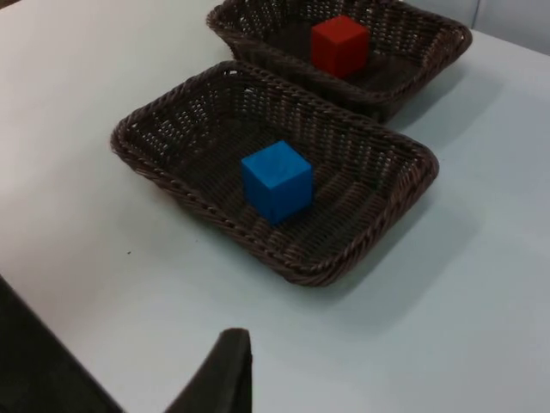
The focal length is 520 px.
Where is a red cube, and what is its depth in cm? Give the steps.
Location: (339, 39)
Opposite edges: (311, 46), (368, 46)
Span in pixels = 368 − 311 = 57 px
Real span ≈ 6.9 cm
Distance from the camera = focal length × real span ÷ span in pixels = 520 × 6.9 ÷ 57 = 62.9 cm
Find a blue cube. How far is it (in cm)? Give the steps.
Location: (278, 176)
Opposite edges: (262, 150), (294, 213)
Span in pixels = √((294 − 262)² + (213 − 150)²) = 71 px
Real span ≈ 6.8 cm
Distance from the camera = focal length × real span ÷ span in pixels = 520 × 6.8 ÷ 71 = 49.8 cm
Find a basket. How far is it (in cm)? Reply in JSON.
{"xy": [187, 141], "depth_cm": 58.6}
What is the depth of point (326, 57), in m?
0.638
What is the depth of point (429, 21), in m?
0.642
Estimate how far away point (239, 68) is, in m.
0.602
